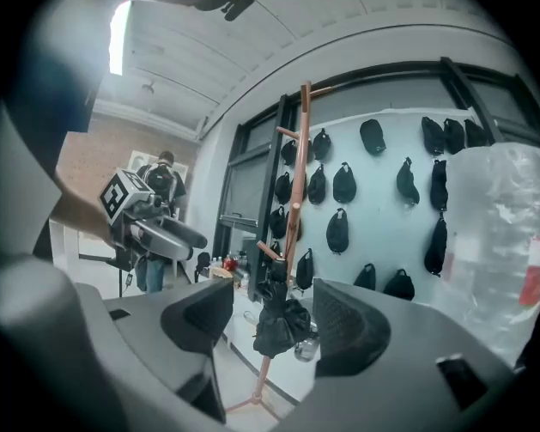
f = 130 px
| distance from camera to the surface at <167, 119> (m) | 1.64 |
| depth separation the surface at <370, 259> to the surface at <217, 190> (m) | 1.14 |
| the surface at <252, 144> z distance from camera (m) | 1.73 |
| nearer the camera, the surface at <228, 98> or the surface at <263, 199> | surface at <263, 199> |
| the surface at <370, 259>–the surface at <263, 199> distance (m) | 0.91 |
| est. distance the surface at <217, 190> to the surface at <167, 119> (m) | 1.73 |
